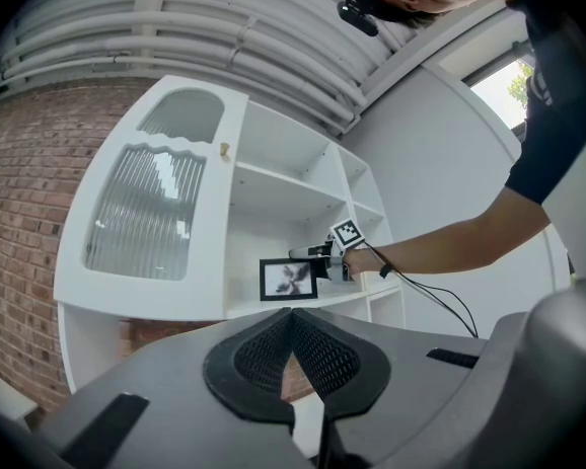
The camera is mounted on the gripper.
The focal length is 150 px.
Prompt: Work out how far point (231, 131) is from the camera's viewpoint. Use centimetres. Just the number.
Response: 33

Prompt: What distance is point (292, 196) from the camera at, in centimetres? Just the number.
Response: 47

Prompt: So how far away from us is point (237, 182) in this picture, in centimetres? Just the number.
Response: 39

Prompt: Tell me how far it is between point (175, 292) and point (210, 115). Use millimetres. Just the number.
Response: 421

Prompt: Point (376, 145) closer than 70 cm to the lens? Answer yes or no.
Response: no

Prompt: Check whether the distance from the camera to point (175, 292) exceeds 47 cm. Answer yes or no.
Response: no

